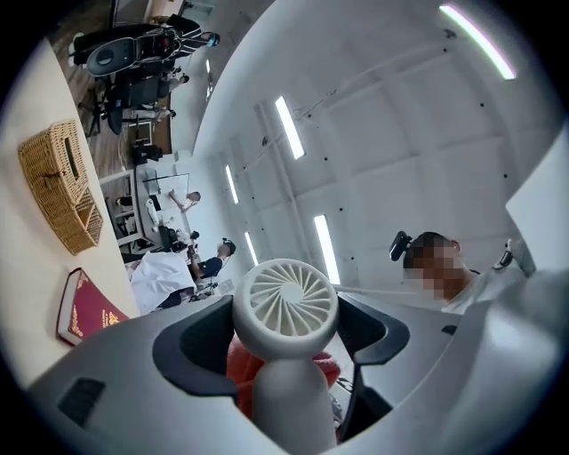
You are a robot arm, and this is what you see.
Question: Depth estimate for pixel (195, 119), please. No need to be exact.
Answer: approximately 3.63 metres

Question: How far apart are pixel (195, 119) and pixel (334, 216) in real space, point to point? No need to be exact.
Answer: approximately 5.94 metres

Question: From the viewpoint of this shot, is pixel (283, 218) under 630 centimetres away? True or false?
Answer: true

